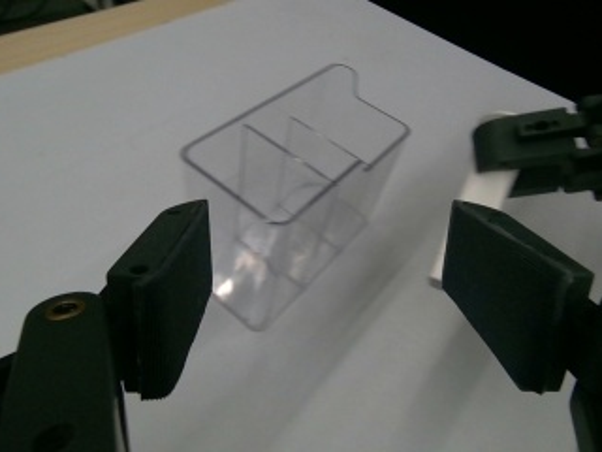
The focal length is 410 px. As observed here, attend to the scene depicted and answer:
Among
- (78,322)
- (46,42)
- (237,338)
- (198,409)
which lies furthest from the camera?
(46,42)

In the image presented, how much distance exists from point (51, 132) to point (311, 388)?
0.278 meters

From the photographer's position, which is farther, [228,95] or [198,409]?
[228,95]

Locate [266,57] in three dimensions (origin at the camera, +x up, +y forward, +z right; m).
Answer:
(0.182, 0.440, -0.038)

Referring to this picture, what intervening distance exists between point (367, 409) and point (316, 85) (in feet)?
0.640

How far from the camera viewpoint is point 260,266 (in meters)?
0.199

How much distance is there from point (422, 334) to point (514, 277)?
19.5 centimetres

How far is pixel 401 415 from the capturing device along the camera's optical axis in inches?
8.94

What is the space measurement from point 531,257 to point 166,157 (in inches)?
11.69

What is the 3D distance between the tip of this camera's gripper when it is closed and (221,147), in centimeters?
13.9

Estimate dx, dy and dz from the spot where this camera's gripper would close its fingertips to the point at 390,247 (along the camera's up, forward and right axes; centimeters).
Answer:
(-1.4, 19.1, 5.6)

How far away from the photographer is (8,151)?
30.4cm

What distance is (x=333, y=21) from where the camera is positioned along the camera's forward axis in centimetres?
52.2

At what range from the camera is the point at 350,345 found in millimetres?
249

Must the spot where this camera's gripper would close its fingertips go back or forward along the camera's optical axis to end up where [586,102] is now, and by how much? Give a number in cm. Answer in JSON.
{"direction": "forward", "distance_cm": 6.2}

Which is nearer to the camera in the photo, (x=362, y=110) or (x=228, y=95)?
(x=362, y=110)

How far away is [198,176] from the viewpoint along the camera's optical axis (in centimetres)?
19.7

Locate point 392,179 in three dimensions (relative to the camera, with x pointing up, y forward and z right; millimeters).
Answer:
(39, 350, 78)

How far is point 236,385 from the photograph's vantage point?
0.736ft

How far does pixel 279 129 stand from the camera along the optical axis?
261mm

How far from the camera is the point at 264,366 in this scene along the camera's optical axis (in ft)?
0.766

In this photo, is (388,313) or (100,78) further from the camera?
(100,78)

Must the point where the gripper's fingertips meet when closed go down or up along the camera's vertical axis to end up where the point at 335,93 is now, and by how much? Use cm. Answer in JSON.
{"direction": "up", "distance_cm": 8.8}

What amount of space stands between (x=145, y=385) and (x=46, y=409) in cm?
2.5

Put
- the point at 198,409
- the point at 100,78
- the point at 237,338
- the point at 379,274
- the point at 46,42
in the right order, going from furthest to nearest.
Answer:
the point at 46,42 > the point at 100,78 > the point at 379,274 > the point at 237,338 > the point at 198,409

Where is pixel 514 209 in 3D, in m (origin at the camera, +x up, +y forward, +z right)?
(0.014, 0.351, 0.185)

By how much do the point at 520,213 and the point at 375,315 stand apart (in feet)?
0.582
